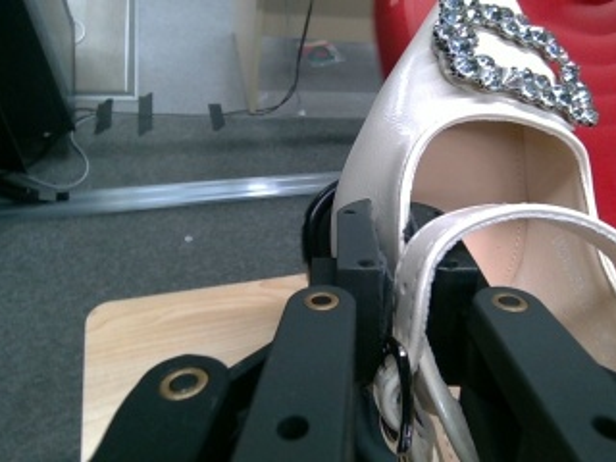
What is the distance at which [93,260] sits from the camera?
124.0 centimetres

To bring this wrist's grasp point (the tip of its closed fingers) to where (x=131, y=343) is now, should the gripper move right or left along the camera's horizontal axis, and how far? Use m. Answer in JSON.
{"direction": "left", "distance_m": 0.224}

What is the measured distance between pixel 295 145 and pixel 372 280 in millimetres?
1588

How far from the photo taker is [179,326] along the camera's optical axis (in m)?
0.522

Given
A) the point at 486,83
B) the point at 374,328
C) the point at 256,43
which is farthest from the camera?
the point at 256,43

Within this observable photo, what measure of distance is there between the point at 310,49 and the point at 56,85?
1151 mm

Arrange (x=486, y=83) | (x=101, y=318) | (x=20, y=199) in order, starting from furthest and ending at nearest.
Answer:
(x=20, y=199)
(x=101, y=318)
(x=486, y=83)

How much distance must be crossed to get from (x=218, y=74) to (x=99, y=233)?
87.3cm

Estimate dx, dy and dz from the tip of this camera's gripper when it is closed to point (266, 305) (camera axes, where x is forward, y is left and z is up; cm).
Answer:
(44.1, 7.3, -9.0)

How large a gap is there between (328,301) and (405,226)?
38mm

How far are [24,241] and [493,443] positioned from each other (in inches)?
56.50

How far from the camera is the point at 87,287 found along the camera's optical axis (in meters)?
1.194

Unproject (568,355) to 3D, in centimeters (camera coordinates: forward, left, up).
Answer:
(5.8, -3.8, -1.8)

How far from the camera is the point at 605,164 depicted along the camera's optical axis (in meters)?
0.265

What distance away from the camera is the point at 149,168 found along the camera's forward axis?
145.3 cm

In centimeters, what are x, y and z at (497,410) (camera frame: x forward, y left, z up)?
(6.6, -3.1, -3.0)

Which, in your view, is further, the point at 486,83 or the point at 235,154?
the point at 235,154

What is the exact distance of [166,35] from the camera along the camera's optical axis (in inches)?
74.08

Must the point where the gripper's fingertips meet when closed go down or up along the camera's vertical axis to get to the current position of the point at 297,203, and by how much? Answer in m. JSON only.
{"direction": "up", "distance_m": 0.104}

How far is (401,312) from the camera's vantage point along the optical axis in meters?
0.085

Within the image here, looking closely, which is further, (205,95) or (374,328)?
(205,95)

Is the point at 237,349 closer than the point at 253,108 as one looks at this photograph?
Yes

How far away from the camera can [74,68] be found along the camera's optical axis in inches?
63.88

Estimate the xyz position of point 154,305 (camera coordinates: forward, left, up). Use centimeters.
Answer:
(53.1, 18.7, -9.1)

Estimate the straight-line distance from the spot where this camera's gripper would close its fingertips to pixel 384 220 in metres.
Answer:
0.010

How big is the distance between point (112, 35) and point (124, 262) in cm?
110.1

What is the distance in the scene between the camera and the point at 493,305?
71 mm
